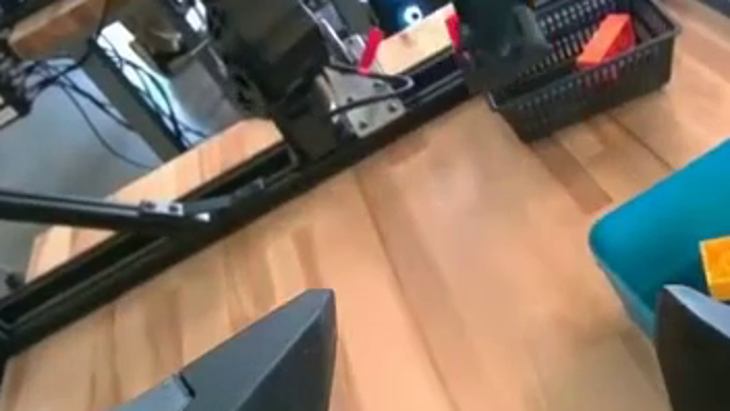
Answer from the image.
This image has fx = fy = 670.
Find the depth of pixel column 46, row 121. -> The distance from the camera to pixel column 46, row 121 is 324.9 centimeters.
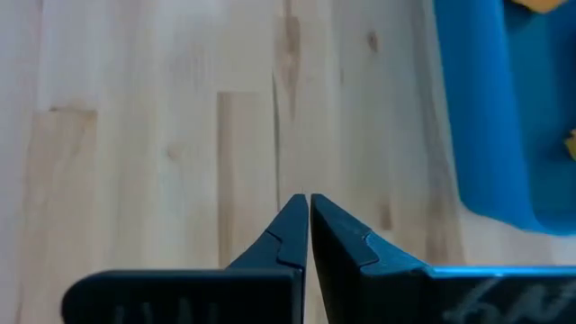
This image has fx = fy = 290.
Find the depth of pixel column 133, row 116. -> The distance from the camera to pixel column 133, row 116 is 21.6 centimeters.
